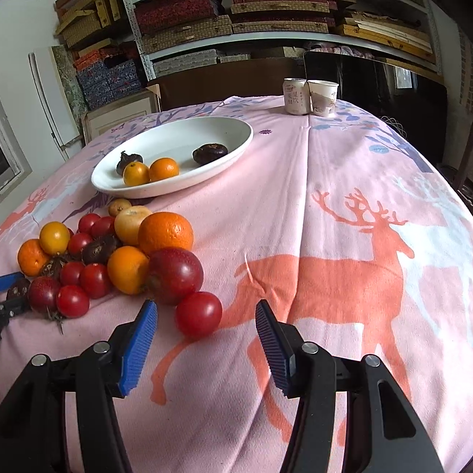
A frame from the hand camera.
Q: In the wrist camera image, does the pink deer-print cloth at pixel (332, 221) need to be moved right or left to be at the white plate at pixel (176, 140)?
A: Left
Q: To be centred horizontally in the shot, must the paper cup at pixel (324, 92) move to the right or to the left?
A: Left
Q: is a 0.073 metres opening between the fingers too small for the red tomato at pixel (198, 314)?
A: No
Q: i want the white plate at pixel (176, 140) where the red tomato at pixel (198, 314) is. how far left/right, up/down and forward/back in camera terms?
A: Right: 0.054 metres / down: 0.244 metres / back: 0.261 metres
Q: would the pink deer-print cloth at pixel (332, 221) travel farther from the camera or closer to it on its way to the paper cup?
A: Farther
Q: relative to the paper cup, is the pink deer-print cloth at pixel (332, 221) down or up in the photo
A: Down
